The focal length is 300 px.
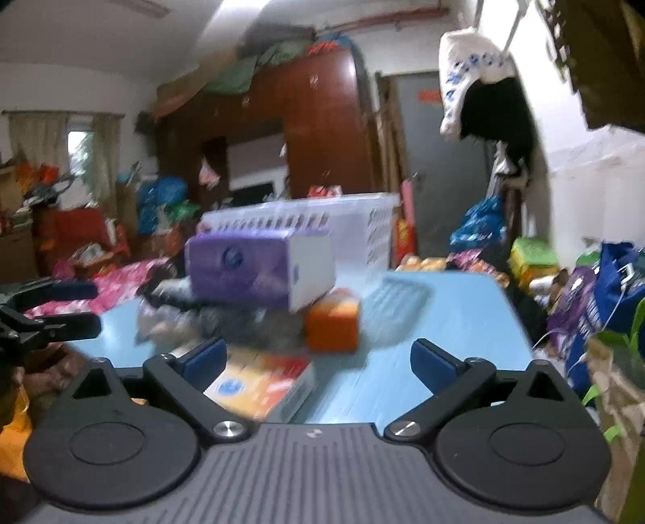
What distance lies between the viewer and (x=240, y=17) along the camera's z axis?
235.7 cm

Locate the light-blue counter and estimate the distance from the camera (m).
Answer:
(456, 319), 0.297 m

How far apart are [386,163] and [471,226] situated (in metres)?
1.34

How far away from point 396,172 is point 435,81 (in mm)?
979

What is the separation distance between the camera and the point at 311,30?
2.38m

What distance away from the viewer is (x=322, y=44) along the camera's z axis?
2206 millimetres

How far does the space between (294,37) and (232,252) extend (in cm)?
319.5

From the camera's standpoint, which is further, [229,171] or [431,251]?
[229,171]

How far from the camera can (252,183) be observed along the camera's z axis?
3.34 meters

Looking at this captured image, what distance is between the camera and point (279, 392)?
16.8cm

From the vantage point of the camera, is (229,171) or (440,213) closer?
(440,213)

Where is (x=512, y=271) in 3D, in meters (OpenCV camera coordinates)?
(0.782, 0.006, 1.044)

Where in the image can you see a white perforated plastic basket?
(323, 223)

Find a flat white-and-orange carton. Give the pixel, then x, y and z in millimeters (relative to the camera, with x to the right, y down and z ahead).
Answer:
(262,383), at (-36, 71, 178)

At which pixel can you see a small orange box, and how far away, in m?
[333, 325], 0.245 m

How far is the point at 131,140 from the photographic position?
3.15 metres

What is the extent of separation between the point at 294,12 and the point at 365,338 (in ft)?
11.86

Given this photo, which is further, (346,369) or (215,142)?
(215,142)

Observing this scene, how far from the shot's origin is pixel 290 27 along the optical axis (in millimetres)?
2382

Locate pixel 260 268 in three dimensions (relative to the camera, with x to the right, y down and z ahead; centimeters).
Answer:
(-4.6, -0.1, 23.2)

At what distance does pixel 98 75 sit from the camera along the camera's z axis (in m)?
2.47
